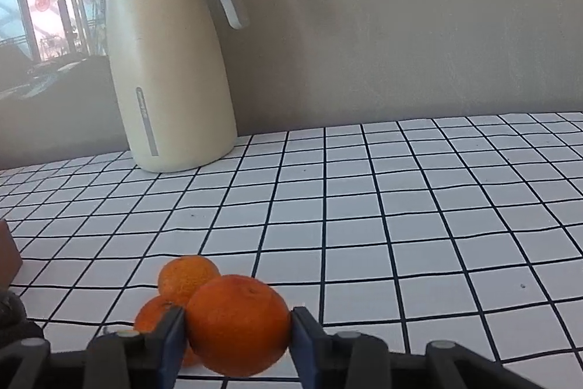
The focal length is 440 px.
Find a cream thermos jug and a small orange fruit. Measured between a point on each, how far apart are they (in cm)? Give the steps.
Cream thermos jug: at (162, 46), depth ≈ 43.4 cm
Small orange fruit: at (237, 318), depth ≈ 12.7 cm
Gap across the image ≈ 22.2 cm
Depth gap = 43.4 - 12.7 = 30.7 cm
Total distance = √(gap across the image² + depth gap²) = √(22.2² + 30.7²) = 37.9 cm
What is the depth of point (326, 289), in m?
0.27
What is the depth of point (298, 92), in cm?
55.6
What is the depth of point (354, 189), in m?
0.38
